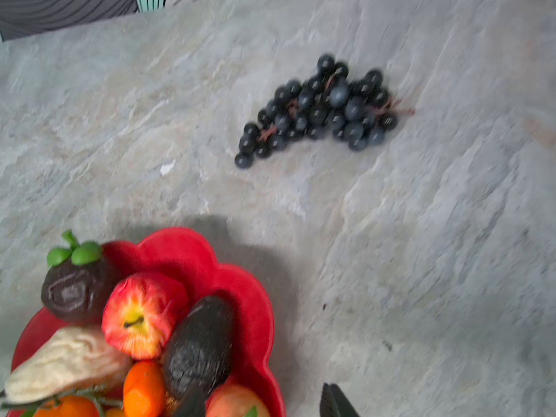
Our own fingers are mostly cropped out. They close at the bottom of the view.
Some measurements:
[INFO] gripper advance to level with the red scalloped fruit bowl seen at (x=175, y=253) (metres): 0.17
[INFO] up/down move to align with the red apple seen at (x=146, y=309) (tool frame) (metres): down by 0.06
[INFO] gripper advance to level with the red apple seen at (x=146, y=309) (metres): 0.11
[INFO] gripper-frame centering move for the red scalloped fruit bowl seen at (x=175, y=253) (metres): left by 0.08 and down by 0.04
